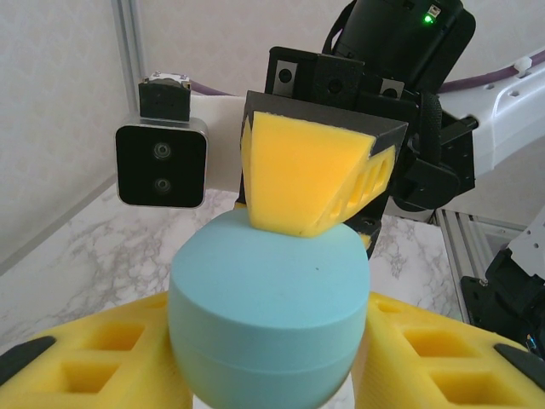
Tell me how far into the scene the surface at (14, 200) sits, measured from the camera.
54.3 cm.
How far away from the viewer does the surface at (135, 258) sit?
Depth: 55.9 cm.
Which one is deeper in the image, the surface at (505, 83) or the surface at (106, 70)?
The surface at (106, 70) is further away.
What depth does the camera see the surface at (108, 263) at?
Approximately 54.3 cm.
